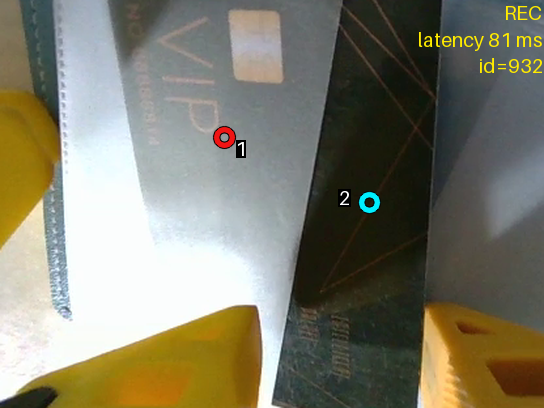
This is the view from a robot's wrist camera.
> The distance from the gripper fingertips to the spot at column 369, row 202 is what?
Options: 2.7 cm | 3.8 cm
2.7 cm
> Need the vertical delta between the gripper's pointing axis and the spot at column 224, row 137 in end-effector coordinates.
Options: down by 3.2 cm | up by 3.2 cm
up by 3.2 cm
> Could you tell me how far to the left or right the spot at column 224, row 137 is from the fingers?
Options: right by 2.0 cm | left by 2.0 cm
left by 2.0 cm
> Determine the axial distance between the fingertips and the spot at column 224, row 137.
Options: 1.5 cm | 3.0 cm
1.5 cm
